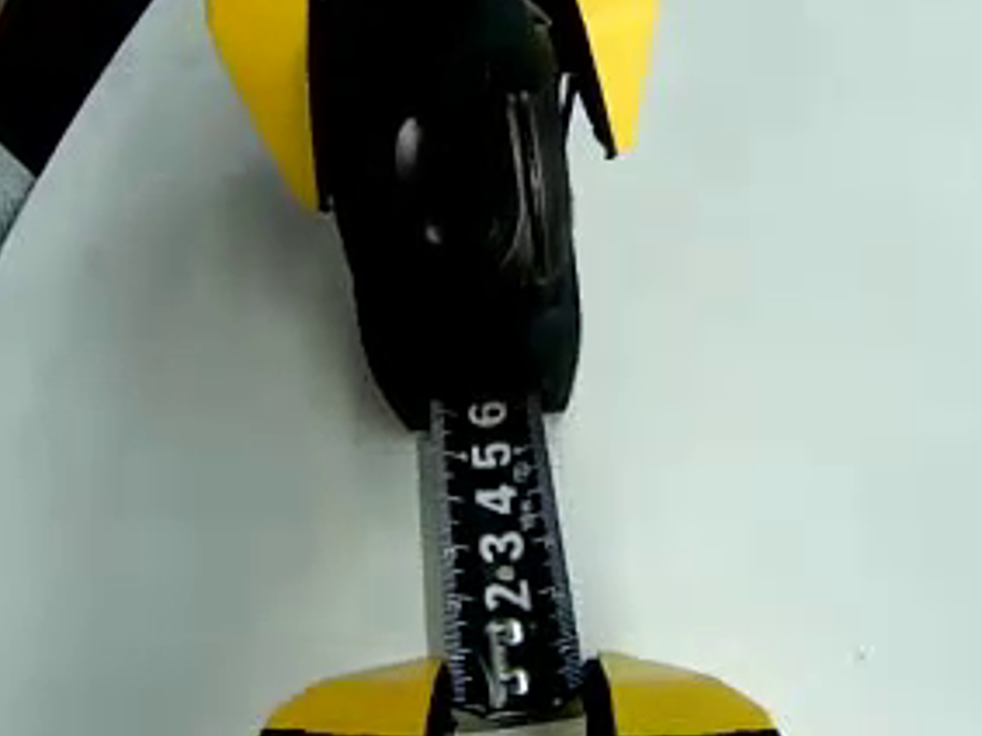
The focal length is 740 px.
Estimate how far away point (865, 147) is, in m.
0.214
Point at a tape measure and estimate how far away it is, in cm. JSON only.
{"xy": [491, 491], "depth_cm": 13.3}
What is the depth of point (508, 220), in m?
0.126
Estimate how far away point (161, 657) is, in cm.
13.1
